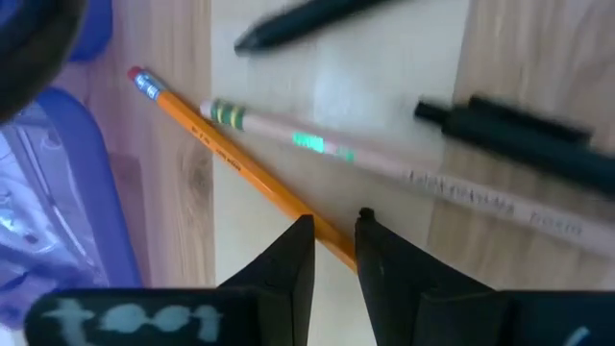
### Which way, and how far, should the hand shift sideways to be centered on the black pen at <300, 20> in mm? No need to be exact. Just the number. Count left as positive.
13

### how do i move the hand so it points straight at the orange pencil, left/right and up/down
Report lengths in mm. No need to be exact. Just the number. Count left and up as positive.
(2, -2)

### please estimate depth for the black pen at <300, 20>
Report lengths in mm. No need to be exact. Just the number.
90

